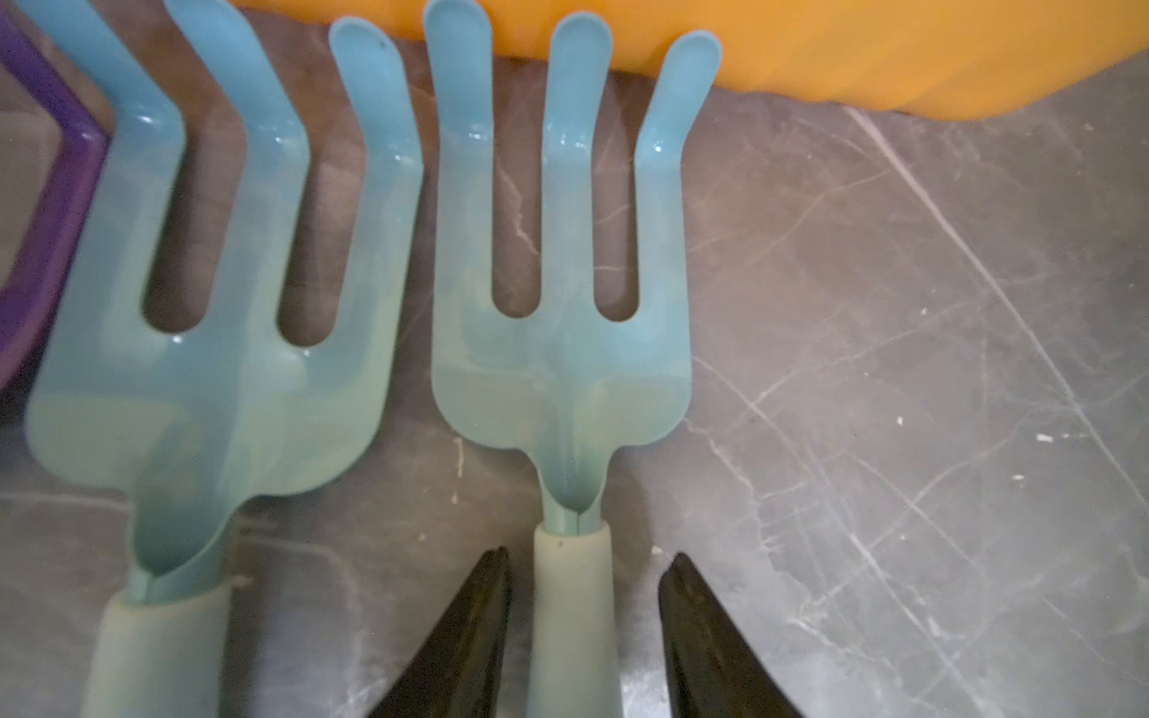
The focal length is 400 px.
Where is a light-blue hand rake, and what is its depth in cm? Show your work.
Pixel: (564, 385)
Edges: (432, 352), (690, 376)
Size in the image = sqrt((690 - 432)**2 + (376 - 352)**2) = 259 px
Actual size ~ 6.6 cm
Distance from the camera = focal length * actual size / size in the image = 400 * 6.6 / 259 = 10.2 cm
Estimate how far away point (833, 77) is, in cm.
11.0
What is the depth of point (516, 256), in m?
0.10
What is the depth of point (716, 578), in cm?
10.9
